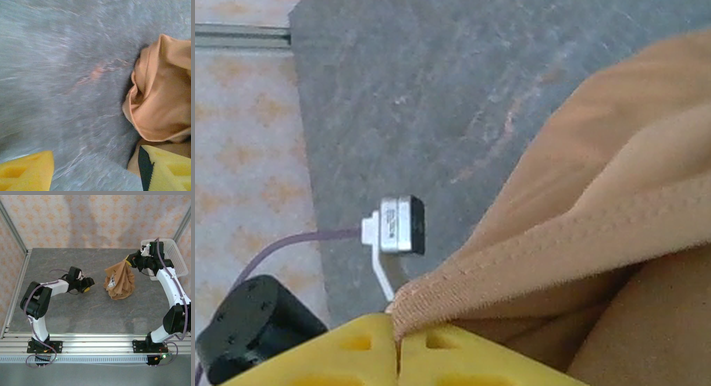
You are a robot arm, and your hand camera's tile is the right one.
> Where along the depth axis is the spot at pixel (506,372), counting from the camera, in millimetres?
about 76 mm
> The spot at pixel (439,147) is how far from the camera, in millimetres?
about 541 mm
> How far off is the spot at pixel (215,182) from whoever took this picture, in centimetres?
about 80.5 cm
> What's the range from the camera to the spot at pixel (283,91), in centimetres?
about 88.5 cm
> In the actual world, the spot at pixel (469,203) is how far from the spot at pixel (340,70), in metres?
about 0.299 m
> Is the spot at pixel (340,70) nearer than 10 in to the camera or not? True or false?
false
